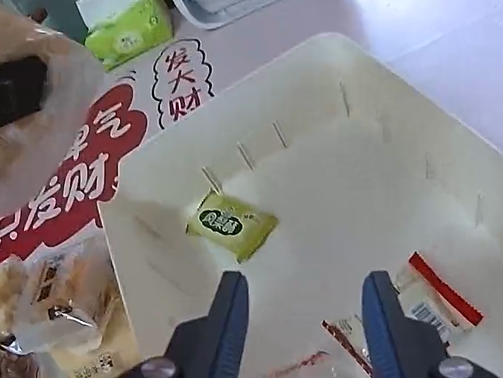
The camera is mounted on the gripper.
> Edge to edge, how wide is the green snack packet @ 223,220?
(A) 4.0 cm (B) 2.6 cm (C) 1.7 cm (D) 6.2 cm
(A)
> distance the white plastic bin @ 377,176 and the green snack packet @ 223,220
(A) 3.4 cm (B) 26.3 cm (C) 6.7 cm (D) 13.3 cm
(D)
